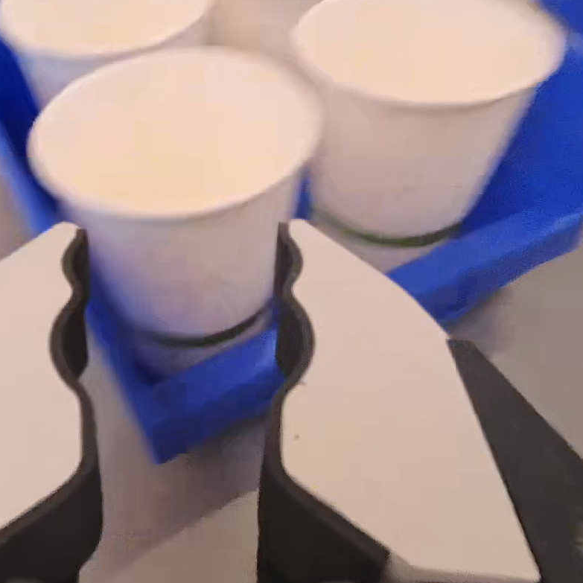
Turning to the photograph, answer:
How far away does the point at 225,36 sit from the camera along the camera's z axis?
27.2cm

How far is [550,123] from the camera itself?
0.263 m

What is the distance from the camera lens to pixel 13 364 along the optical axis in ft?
0.266

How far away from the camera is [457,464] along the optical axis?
78mm

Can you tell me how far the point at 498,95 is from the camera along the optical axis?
20.4cm

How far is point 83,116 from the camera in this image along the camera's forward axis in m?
0.178
